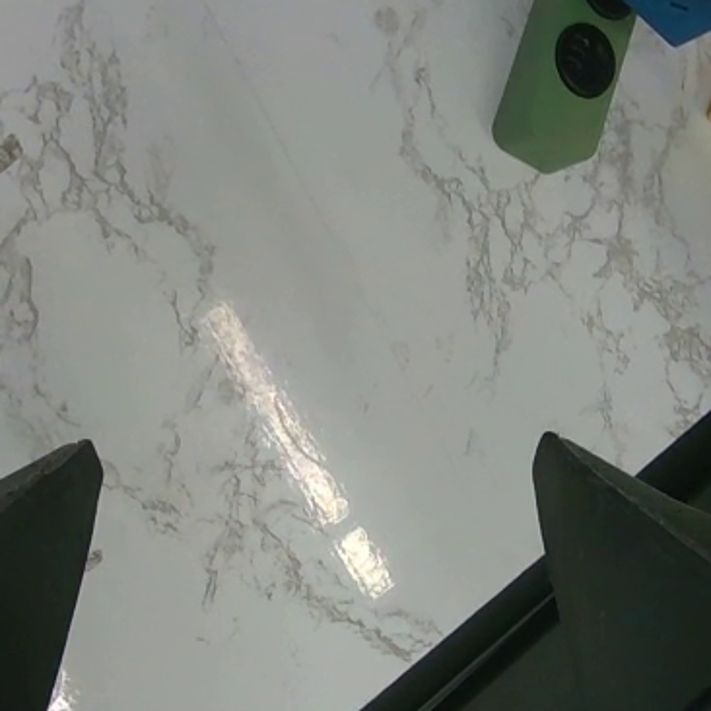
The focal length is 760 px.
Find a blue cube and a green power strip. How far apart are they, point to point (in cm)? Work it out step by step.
Blue cube: pixel (706, 12), depth ≈ 33.1 cm
Green power strip: pixel (575, 39), depth ≈ 37.5 cm
Difference in the image plane ≈ 4.3 cm
Depth difference = 37.5 - 33.1 = 4.4 cm
Straight-line distance = sqrt(difference in the image plane^2 + depth difference^2) = sqrt(4.3^2 + 4.4^2) = 6.2 cm
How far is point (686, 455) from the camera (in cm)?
45.3
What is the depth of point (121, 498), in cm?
32.5
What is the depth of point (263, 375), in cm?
34.8
